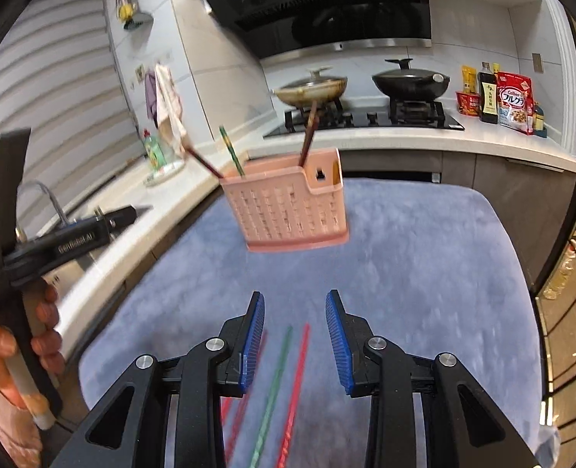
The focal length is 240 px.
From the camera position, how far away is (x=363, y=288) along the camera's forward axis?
1.040 ft

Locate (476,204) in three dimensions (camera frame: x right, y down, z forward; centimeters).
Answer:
(40.1, -6.7, 38.8)

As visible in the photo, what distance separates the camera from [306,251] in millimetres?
407

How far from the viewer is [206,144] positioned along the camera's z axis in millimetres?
894

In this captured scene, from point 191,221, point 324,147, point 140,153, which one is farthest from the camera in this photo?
point 140,153

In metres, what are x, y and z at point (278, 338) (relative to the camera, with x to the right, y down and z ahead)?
(-0.012, 0.134, 0.286)

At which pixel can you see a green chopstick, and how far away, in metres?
[272,397], 0.223 metres

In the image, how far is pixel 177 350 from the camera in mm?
297

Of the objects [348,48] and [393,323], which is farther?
[348,48]

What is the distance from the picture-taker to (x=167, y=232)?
563 millimetres

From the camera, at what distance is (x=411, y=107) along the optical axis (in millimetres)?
767

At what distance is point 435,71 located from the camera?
31.77 inches

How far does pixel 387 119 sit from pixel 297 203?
2.178 ft

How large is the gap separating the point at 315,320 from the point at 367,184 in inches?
14.67

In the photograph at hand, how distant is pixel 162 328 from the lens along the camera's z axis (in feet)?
1.100

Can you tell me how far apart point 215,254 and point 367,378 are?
0.430 metres

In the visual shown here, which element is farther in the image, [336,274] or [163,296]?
[163,296]

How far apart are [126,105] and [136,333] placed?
1137 mm
